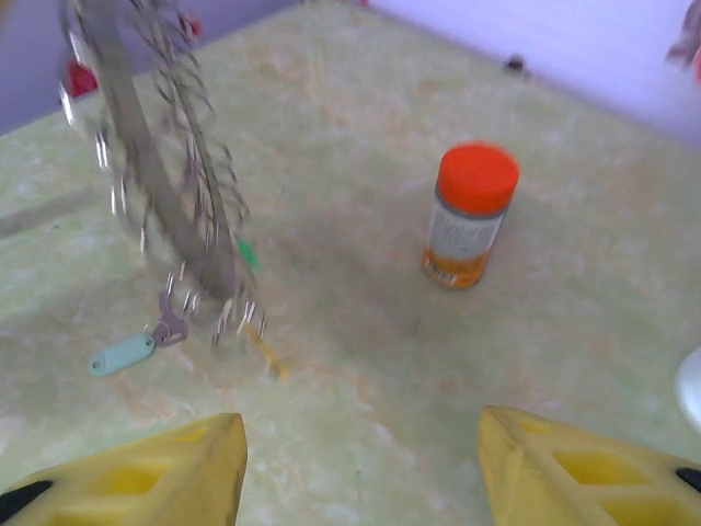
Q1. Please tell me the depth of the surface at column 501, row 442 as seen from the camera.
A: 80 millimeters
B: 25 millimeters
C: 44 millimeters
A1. A: 80 millimeters

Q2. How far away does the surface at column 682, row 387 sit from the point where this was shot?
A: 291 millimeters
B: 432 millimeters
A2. A: 291 millimeters

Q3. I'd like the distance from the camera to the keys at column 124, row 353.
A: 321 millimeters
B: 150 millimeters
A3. A: 321 millimeters

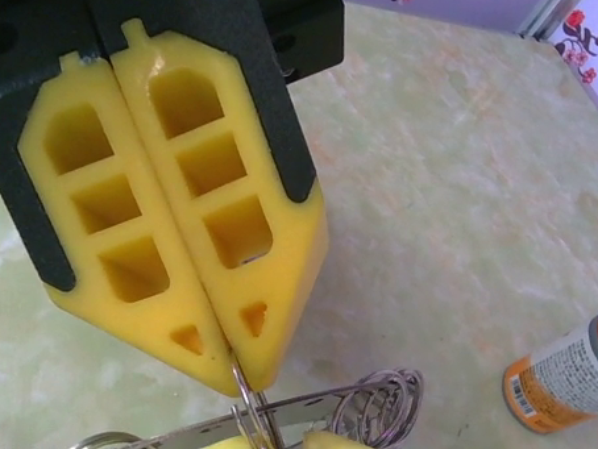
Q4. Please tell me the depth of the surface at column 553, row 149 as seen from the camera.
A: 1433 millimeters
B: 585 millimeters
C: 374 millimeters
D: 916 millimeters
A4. B: 585 millimeters

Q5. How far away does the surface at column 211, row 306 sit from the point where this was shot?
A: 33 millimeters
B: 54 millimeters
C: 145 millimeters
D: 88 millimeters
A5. D: 88 millimeters

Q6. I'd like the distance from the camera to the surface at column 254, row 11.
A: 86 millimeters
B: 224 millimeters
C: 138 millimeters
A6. A: 86 millimeters

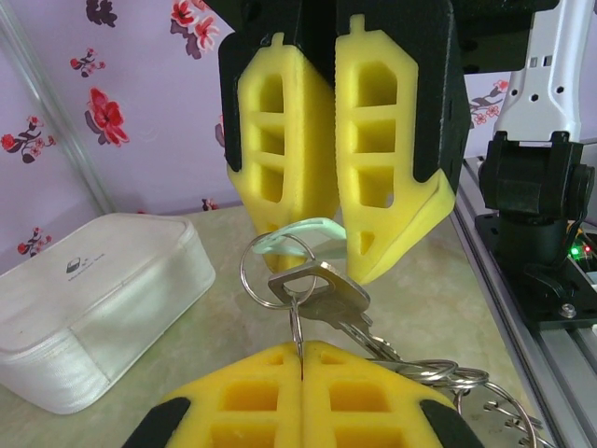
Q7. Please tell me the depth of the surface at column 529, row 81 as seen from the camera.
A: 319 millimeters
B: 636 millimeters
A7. A: 319 millimeters

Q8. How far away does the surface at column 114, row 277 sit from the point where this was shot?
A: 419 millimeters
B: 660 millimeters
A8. A: 419 millimeters

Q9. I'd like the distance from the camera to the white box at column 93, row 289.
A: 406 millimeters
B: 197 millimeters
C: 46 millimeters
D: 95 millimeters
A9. A: 406 millimeters

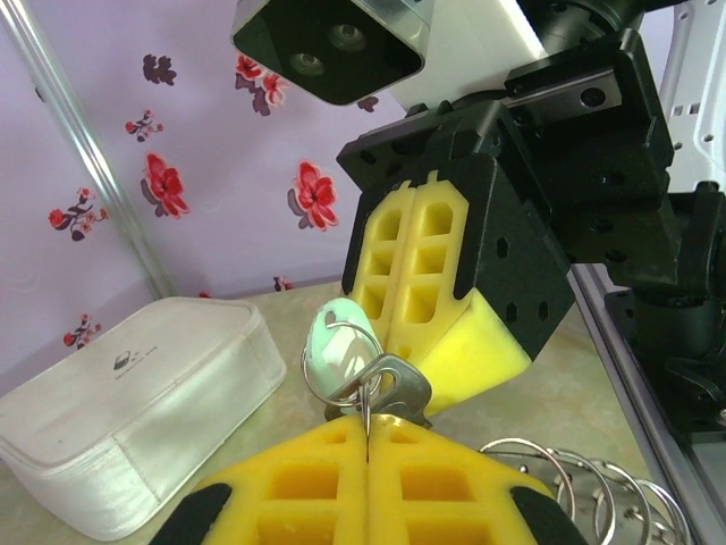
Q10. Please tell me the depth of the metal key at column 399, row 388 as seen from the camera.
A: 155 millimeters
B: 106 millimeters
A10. B: 106 millimeters

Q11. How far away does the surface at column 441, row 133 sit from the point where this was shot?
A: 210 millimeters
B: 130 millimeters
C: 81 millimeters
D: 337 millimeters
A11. B: 130 millimeters

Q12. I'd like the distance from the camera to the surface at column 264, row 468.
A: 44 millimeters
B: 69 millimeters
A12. B: 69 millimeters

